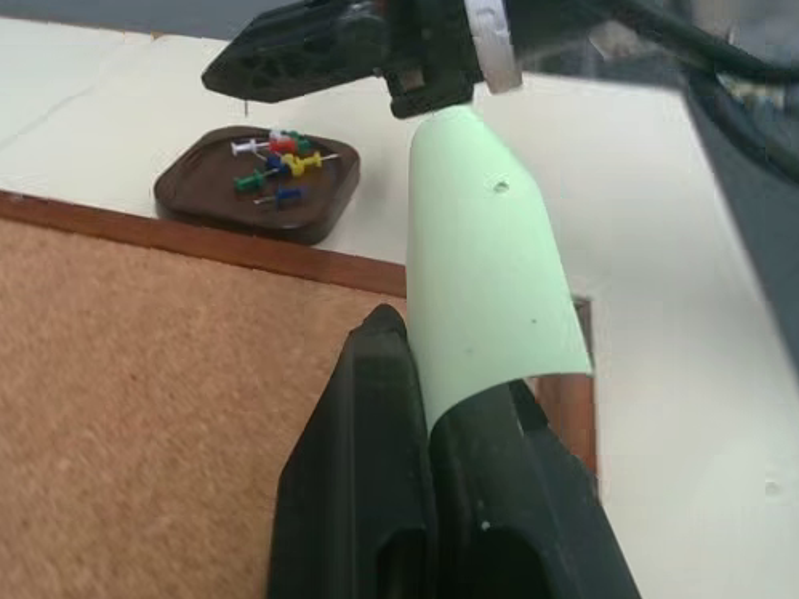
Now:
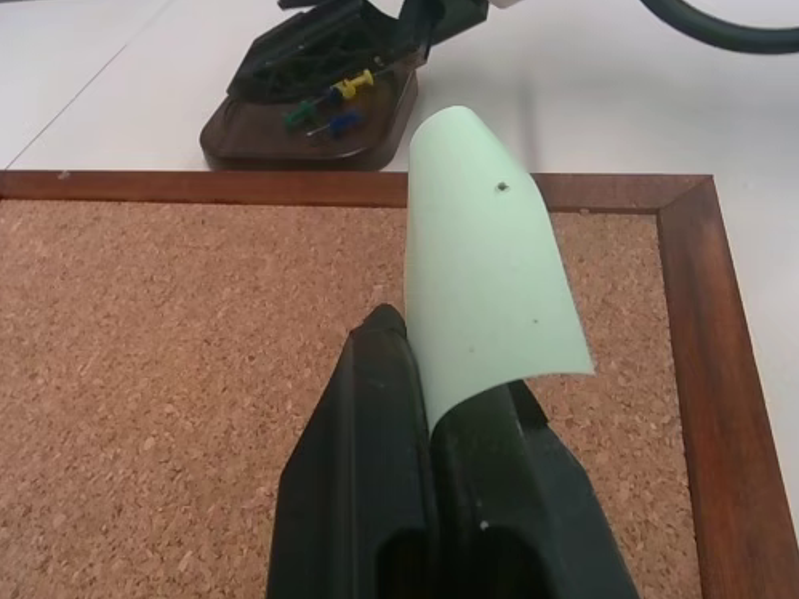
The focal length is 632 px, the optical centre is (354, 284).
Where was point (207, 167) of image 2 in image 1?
[156, 215]
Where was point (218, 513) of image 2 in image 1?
[120, 536]
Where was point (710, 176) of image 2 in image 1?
[590, 301]
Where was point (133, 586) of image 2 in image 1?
[28, 596]
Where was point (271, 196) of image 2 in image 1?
[213, 252]
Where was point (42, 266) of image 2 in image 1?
out of view
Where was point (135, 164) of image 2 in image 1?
[86, 198]
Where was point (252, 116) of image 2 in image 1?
[208, 174]
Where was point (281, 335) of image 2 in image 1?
[202, 381]
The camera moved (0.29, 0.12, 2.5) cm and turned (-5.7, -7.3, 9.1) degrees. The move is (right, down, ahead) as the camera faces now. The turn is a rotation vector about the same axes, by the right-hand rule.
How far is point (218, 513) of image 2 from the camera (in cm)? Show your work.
In image 1: (120, 536)
Lens distortion: small
With the camera's turn undone = (120, 536) rotated by (5.7, 7.3, -9.1) degrees = (249, 484)
Disparity in x = 249 - 218 = 31 px
Pixels from centre = 249 - 354 = -105 px
Depth = (focal length · move right - pixels from centre · move ahead) / disparity = (632 · 0.29 - (-105) · 2.5) / 31 = (183.28 - (-262.5)) / 31 = 445.78 / 31 = 14.4 cm
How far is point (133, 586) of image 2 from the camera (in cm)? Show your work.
In image 1: (28, 596)
Lens distortion: small
With the camera's turn undone = (28, 596) rotated by (5.7, 7.3, -9.1) degrees = (178, 545)
Disparity in x = 178 - 133 = 45 px
Pixels from centre = 178 - 354 = -176 px
Depth = (focal length · move right - pixels from centre · move ahead) / disparity = (632 · 0.29 - (-176) · 2.5) / 45 = (183.28 - (-440)) / 45 = 623.28 / 45 = 13.9 cm
